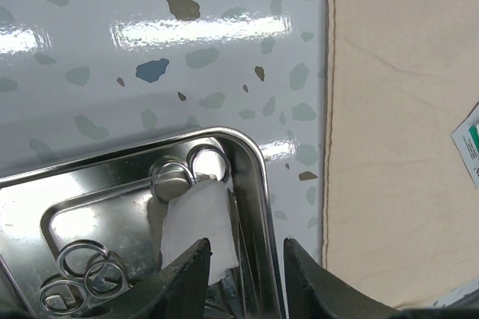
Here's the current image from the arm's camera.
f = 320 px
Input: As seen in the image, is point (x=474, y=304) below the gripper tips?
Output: Yes.
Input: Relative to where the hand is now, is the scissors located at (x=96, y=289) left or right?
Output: Measured against the claw, the scissors located at (x=96, y=289) lies left.
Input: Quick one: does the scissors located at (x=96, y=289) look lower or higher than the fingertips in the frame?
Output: The scissors located at (x=96, y=289) is lower in the frame.
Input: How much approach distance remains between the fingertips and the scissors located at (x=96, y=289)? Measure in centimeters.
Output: Projected onto the approach axis, the distance from the fingertips to the scissors located at (x=96, y=289) comes to 0.8cm.
